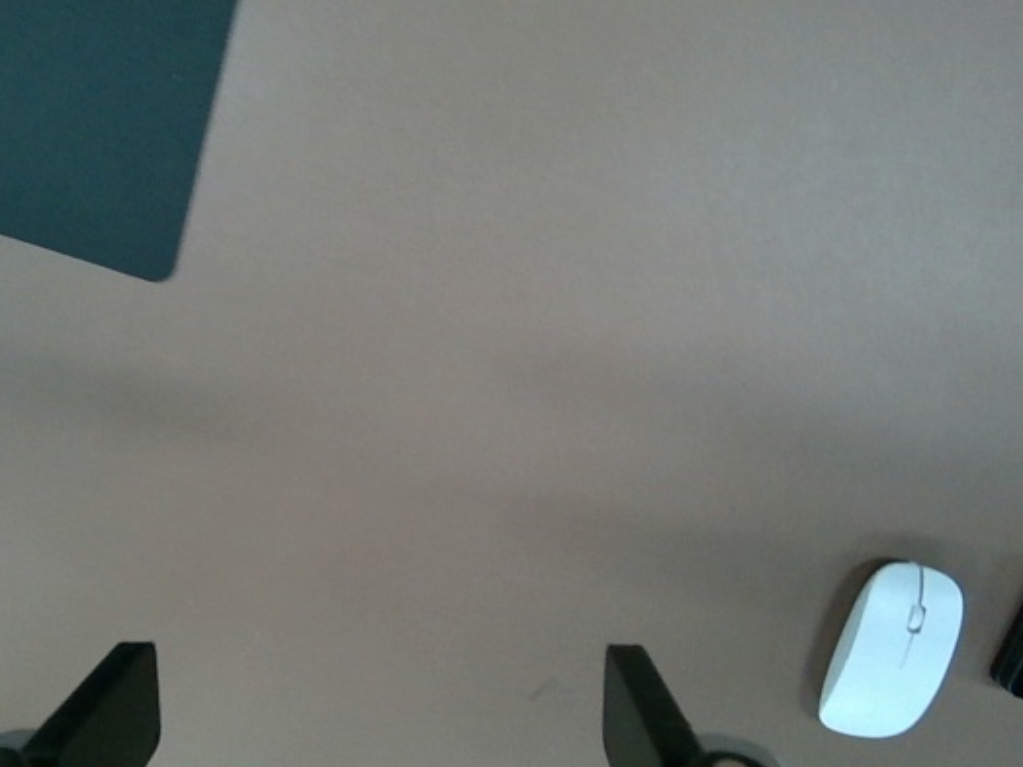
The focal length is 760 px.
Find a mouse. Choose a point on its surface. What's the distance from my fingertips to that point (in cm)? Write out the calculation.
Where the fingertips would meet: pixel (381, 686), depth ~ 16.4 cm
Mouse: pixel (892, 650), depth ~ 41.9 cm
Forward = object depth - fingertip depth = 41.9 - 16.4 = 25.5 cm
Right of the fingertips ~ 26.9 cm
Down from the fingertips ~ 7.8 cm
Straight-line distance = sqrt(forward**2 + right**2 + down**2) = sqrt(25.5**2 + 26.9**2 + 7.8**2) = 37.9 cm
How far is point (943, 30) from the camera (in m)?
0.37
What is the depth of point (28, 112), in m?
0.38
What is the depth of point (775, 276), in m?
0.40
